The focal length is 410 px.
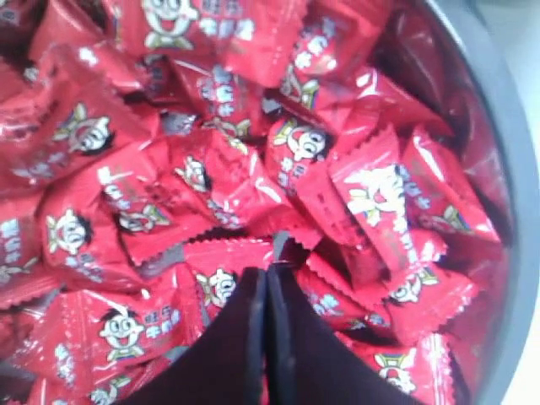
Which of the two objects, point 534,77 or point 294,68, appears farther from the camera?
point 534,77

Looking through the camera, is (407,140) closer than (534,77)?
Yes

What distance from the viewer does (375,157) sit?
109mm

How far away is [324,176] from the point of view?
0.109 m

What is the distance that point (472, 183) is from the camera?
0.116m

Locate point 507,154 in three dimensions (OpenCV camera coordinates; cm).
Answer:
(5.9, -0.7, 10.4)

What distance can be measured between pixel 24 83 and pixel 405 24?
0.095 m

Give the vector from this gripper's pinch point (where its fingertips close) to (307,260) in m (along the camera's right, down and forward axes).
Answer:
(0.012, -0.009, 0.004)

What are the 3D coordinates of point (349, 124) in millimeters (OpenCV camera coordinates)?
(22, -16, 111)

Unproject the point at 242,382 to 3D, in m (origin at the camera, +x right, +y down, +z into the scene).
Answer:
(-0.004, 0.030, 0.064)

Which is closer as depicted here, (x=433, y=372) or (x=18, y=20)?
(x=18, y=20)

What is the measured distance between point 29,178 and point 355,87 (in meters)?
0.088

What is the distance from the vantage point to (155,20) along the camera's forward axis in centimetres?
9.0

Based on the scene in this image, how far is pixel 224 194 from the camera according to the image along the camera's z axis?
117 millimetres

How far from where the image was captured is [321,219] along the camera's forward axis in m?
0.112

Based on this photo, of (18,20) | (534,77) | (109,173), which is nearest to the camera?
(18,20)

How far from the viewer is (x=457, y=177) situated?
0.371ft

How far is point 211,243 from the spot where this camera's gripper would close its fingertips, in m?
0.026

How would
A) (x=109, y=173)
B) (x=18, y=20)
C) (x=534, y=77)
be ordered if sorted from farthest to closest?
(x=534, y=77)
(x=109, y=173)
(x=18, y=20)

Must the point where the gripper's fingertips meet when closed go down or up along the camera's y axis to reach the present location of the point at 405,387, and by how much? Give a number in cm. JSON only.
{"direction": "down", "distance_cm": 3.0}

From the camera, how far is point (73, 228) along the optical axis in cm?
11.6

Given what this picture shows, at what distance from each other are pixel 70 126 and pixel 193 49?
3.6cm

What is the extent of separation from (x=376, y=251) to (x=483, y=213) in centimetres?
3.0

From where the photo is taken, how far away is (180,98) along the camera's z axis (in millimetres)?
117

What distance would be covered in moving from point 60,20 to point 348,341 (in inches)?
4.86

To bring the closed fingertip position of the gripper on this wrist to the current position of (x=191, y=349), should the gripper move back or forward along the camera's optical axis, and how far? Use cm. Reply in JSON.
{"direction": "back", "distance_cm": 4.5}

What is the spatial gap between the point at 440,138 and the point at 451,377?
74mm
